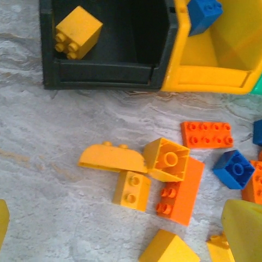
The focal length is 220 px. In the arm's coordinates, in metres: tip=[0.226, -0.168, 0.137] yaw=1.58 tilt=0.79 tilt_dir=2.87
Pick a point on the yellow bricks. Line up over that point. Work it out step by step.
Yellow bricks: pixel (132, 190)
Spot straight below the gripper: (79, 204)
Error right in the image ≈ 0.043 m
Error up in the image ≈ 0.014 m
Image right, in the arm's axes = (cos(yaw), sin(yaw)) = (cos(1.58), sin(1.58)) = (-0.009, 1.000)
Image up, in the arm's axes = (-sin(yaw), cos(yaw)) = (-1.000, -0.009)
Move = error right × image right + error up × image up = 0.043 × (-0.009, 1.000) + 0.014 × (-1.000, -0.009) = (-0.014, 0.043) m
New position = tip + move = (0.226, -0.168) + (-0.014, 0.043) = (0.212, -0.125) m
Length of the move = √((-0.014)² + 0.043²) = 0.045 m
Lined up to begin with (within 0.02 m)? 0.045 ≥ 0.02, so no
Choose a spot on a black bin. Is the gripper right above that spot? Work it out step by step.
Black bin: pixel (99, 76)
Spot straight below the gripper: (79, 204)
Error right in the image ≈ 0.008 m
Error up in the image ≈ 0.118 m
Image right, in the arm's axes = (cos(yaw), sin(yaw)) = (cos(1.58), sin(1.58)) = (-0.009, 1.000)
Image up, in the arm's axes = (-sin(yaw), cos(yaw)) = (-1.000, -0.009)
Move = error right × image right + error up × image up = 0.008 × (-0.009, 1.000) + 0.118 × (-1.000, -0.009) = (-0.118, 0.007) m
New position = tip + move = (0.226, -0.168) + (-0.118, 0.007) = (0.108, -0.161) m
Length of the move = √((-0.118)² + 0.007²) = 0.118 m
Lined up (within 0.02 m)? 0.118 ≥ 0.02, so no
